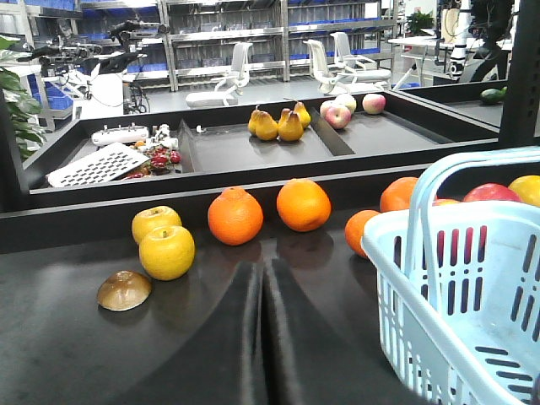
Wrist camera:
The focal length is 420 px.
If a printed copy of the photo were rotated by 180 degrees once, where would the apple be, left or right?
left
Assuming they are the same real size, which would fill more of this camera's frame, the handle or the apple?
the handle
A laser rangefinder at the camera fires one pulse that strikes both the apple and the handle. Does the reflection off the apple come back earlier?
no
